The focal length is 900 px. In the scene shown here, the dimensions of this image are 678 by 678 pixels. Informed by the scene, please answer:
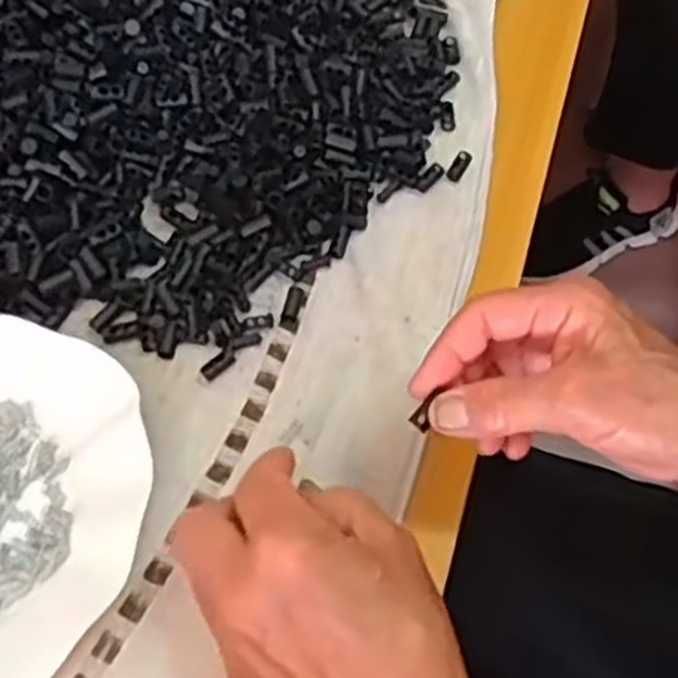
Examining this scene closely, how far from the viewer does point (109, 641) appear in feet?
1.395

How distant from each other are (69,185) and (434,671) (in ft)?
1.056

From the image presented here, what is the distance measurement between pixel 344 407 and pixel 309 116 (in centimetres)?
17.0

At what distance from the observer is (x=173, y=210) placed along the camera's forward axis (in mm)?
518

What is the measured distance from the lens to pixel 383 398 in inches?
18.10

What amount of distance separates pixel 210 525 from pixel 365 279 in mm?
161

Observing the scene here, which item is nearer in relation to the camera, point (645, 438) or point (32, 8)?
point (645, 438)

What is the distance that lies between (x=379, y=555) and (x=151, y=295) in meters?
0.208

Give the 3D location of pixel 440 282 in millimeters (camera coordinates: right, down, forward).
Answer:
(55, -31, 485)

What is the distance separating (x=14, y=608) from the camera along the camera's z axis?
1.402 feet

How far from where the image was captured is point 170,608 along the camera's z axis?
16.77 inches

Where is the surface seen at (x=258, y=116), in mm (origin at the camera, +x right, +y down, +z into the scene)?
(-46, -126, 502)

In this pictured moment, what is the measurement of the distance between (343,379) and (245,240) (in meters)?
0.095

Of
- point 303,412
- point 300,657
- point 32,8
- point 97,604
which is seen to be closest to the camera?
point 300,657

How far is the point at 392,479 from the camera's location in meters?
0.436

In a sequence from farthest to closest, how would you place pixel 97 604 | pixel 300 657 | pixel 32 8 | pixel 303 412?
pixel 32 8 → pixel 303 412 → pixel 97 604 → pixel 300 657

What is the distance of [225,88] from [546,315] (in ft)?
0.812

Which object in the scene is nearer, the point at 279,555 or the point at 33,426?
the point at 279,555

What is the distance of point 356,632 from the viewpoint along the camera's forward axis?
0.331 metres

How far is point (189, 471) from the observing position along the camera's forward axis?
45.6cm

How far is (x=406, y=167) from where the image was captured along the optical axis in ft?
1.684

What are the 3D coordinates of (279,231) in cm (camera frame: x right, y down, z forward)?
(-3.2, -6.0, 49.4)

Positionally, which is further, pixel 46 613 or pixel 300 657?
pixel 46 613
